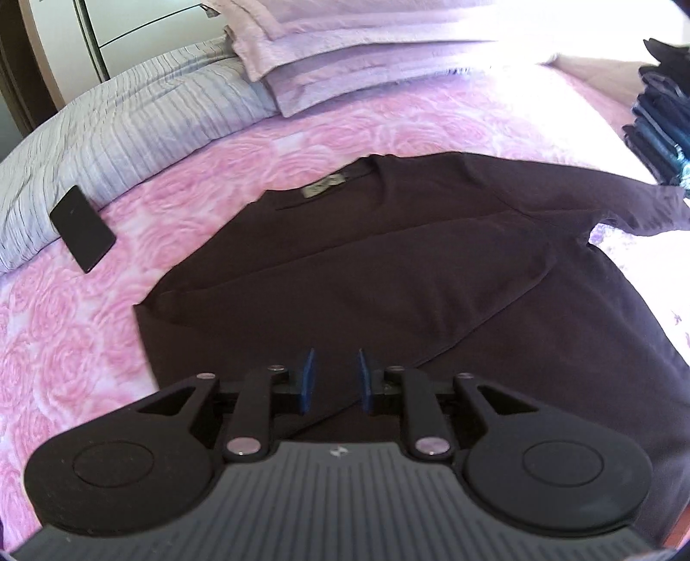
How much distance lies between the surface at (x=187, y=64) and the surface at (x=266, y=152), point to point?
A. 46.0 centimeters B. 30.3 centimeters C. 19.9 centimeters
A. 46.0 centimeters
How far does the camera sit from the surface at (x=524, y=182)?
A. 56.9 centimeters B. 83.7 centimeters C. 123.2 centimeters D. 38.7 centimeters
D. 38.7 centimeters
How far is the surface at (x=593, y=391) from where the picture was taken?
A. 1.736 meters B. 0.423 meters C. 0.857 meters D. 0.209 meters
D. 0.209 meters
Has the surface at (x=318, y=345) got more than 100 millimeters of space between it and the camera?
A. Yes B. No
A. Yes
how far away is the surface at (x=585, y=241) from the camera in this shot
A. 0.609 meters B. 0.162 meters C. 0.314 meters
C. 0.314 meters
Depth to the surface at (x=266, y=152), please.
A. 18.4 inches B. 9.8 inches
A. 18.4 inches
